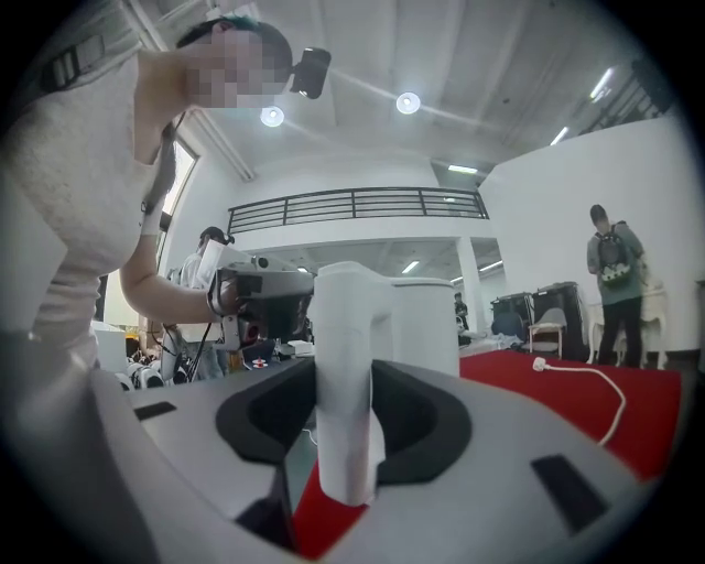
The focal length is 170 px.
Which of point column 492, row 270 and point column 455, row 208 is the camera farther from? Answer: Point column 492, row 270
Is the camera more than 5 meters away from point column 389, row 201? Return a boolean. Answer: False
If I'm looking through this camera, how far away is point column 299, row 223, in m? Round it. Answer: 3.2 meters
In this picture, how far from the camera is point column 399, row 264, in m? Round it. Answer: 4.4 meters
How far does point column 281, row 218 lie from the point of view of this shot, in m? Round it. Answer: 3.2 meters
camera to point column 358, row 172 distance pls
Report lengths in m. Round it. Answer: 3.3 meters
